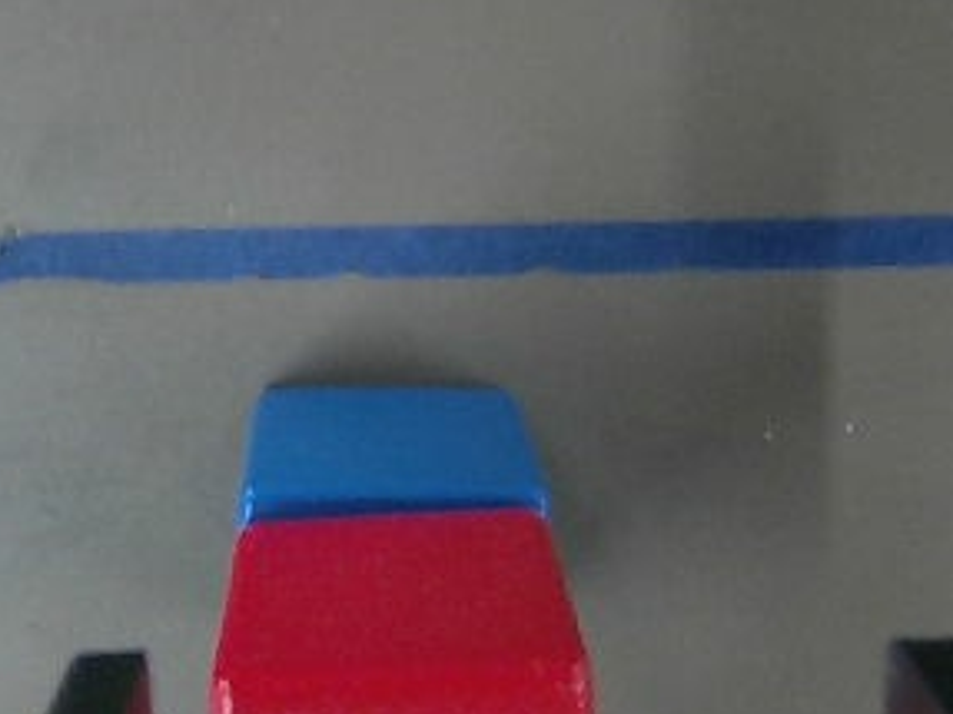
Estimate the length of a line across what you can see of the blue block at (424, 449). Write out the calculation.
True size ≈ 4.7 cm
Edge pixels: (247, 457), (529, 445)
Apparent size = √((529 - 247)² + (457 - 445)²) = 282 px
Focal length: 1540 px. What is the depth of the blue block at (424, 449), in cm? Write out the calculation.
Depth = focal length × true size / apparent size = 1540 × 4.7 / 282 = 25.7 cm
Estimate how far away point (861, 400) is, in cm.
29.2
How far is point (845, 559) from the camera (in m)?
0.298
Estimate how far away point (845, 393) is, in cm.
29.1
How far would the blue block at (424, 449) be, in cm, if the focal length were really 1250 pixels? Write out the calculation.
Depth = focal length × true size / apparent size = 1250 × 4.7 / 282 = 20.8 cm
